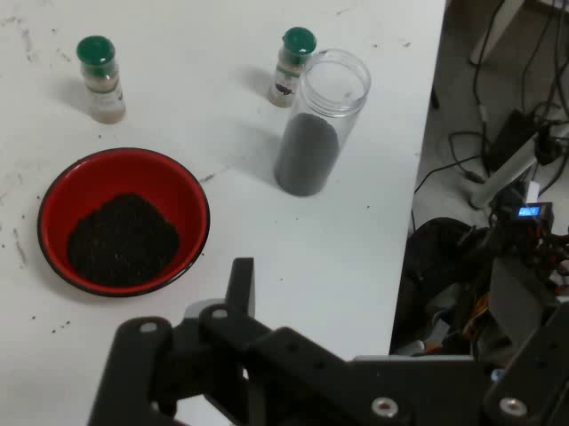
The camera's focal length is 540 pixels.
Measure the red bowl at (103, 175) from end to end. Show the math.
True size ~ 15.3 cm
Edges: (38, 222), (209, 222)
Size in pixels = 209 - 38 = 171 px
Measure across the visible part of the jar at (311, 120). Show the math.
True size ~ 5.8 cm
Edges: (291, 114), (349, 132)
Size in pixels = sqrt((349 - 291)**2 + (132 - 114)**2) = 61 px
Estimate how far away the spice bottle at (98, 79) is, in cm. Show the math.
True size ~ 3.4 cm
Edges: (85, 82), (118, 76)
Size in pixels = sqrt((118 - 85)**2 + (82 - 76)**2) = 34 px
Depth = focal length * true size / size in pixels = 540 * 3.4 / 34 = 54.0 cm
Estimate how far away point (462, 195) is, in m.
1.302
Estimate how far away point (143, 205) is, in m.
0.571
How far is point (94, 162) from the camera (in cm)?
53.0
